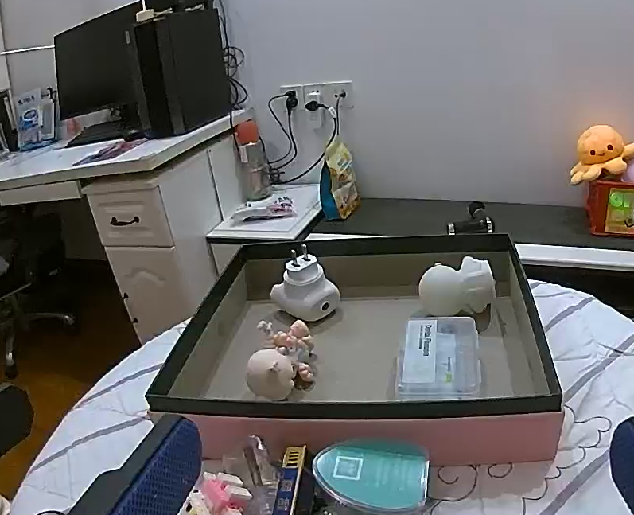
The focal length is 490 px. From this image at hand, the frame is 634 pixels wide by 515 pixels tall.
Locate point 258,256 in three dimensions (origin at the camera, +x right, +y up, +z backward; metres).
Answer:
(-0.062, 0.001, -0.519)

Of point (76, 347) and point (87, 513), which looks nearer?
point (87, 513)

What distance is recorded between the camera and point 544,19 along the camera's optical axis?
1.162 m

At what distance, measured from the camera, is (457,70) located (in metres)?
1.332

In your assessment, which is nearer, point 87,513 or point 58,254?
point 87,513

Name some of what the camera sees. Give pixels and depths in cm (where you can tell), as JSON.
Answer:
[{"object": "white figurine", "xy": [457, 286], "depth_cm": 41.7}, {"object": "white plug adapter", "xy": [305, 298], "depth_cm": 46.1}, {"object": "clear case", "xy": [441, 357]}, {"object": "teal-lidded tub", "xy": [371, 477], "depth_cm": 26.6}]

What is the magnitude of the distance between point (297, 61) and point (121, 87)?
65.2 centimetres

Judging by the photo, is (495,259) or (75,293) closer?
(495,259)

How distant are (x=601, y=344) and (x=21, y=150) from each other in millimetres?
2503

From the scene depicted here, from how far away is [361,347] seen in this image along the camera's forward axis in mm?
422

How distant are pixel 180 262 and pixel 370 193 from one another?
658 millimetres

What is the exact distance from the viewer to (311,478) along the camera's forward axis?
0.282 m

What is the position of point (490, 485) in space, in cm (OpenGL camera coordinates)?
(10.6, -14.5, -27.3)

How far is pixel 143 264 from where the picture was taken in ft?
4.582

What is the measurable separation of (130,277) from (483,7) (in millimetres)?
1310

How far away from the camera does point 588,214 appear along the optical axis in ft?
4.125

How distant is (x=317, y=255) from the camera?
50.5cm

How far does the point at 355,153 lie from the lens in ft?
5.163
